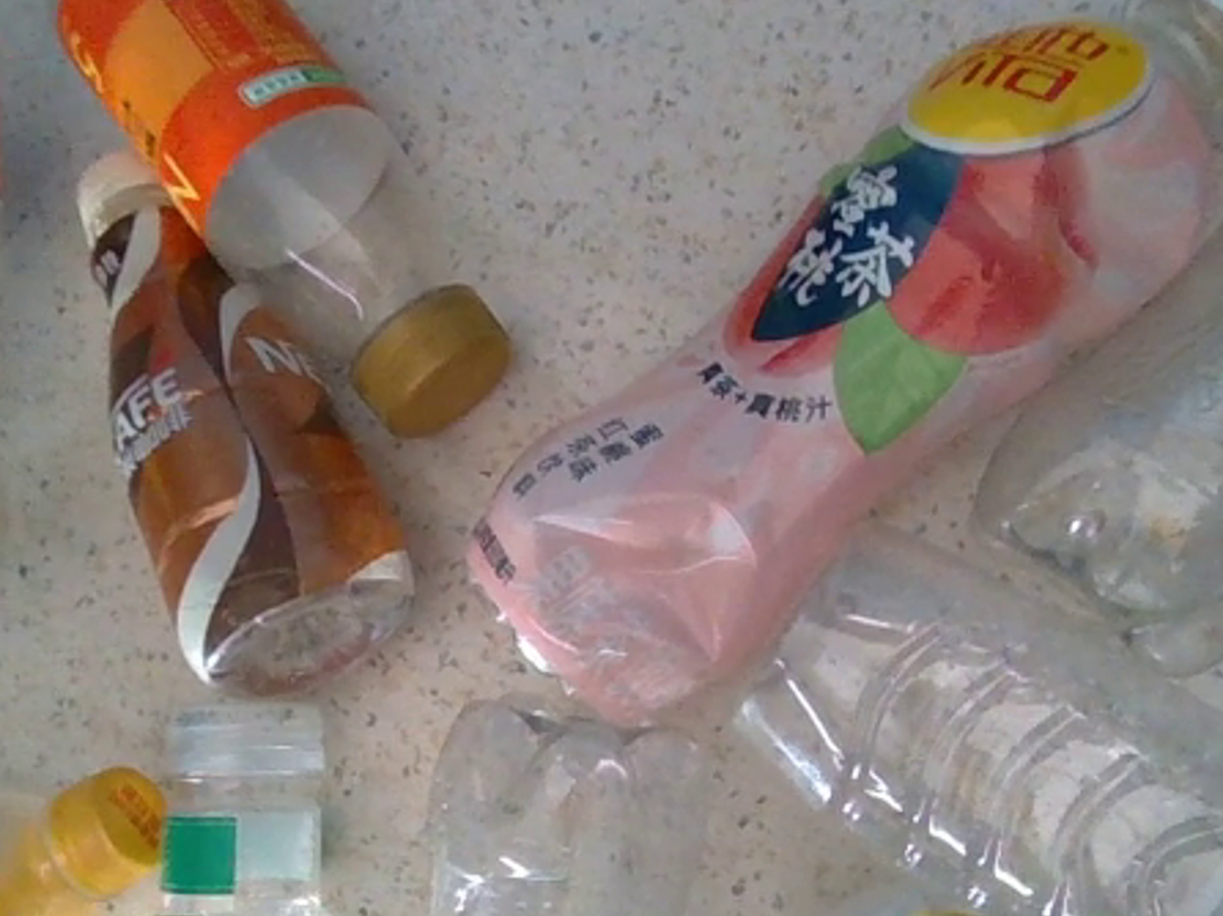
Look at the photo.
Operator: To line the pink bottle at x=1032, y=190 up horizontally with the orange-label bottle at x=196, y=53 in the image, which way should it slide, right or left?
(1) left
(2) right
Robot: (1) left
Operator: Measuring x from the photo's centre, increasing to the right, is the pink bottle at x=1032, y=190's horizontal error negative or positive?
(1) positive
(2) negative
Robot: (1) positive
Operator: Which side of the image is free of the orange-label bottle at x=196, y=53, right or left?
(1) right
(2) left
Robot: (1) right
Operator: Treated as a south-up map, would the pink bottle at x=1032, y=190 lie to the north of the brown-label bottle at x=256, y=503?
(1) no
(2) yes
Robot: (1) no
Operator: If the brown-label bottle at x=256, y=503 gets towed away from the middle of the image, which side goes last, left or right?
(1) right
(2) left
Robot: (1) right
